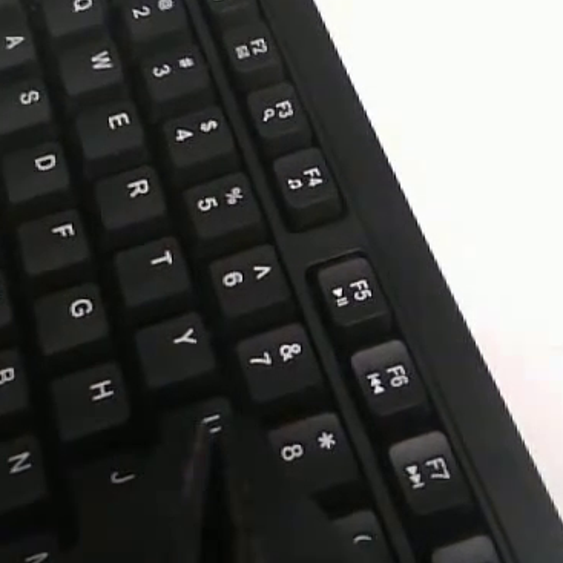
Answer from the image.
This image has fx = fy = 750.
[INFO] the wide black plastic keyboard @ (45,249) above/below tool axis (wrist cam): Up by 0.03 metres.
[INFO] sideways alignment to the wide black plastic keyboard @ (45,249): Left by 0.04 metres.
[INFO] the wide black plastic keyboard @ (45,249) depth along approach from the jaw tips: 0.06 metres.
